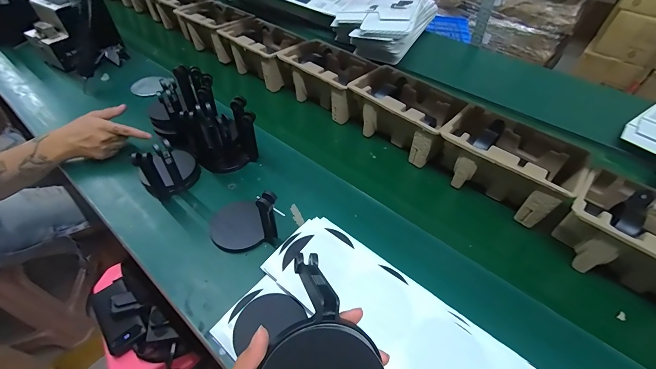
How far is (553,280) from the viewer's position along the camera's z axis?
0.528 m

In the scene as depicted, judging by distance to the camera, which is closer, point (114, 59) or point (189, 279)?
point (189, 279)

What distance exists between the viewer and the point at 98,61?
858mm

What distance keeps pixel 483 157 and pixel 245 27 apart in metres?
0.729

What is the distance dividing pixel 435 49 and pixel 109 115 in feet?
3.401

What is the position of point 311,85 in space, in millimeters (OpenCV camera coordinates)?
(-41, -241, 739)

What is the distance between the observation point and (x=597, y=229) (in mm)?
427

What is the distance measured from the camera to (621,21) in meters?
1.308

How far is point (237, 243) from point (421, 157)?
1.289 ft

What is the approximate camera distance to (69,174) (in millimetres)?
589

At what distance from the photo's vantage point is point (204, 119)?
0.509 meters

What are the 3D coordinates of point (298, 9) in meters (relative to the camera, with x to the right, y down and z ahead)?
(-0.114, -0.687, 1.188)

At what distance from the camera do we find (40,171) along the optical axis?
56.6cm

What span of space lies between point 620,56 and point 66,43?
2.094 meters

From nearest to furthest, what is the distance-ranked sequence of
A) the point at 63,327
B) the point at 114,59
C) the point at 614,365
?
the point at 614,365 < the point at 114,59 < the point at 63,327

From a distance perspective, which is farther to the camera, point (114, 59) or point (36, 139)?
point (114, 59)

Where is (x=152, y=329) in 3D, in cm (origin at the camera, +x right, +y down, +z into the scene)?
(-34.4, 28.5, 59.3)

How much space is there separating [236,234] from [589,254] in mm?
549

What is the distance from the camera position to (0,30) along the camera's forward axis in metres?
0.942

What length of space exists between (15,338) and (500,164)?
133.8 cm

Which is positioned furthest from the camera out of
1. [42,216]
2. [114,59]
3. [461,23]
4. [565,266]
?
[461,23]

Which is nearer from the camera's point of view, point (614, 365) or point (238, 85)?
point (614, 365)

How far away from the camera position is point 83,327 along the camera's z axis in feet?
3.330
